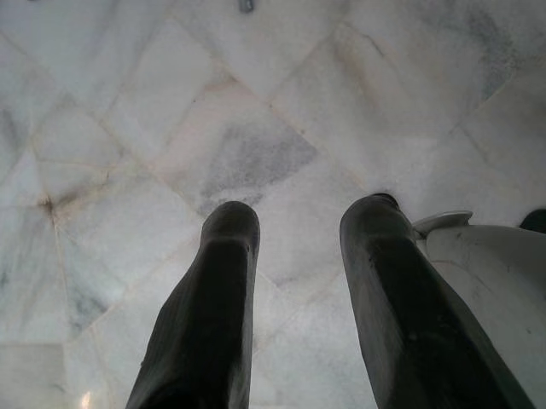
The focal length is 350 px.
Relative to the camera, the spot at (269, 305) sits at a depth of sixty-four centimetres.
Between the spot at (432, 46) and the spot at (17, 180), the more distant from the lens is the spot at (17, 180).
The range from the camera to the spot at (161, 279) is sixty-seven centimetres.
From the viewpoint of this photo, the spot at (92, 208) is sixty-nine centimetres away.
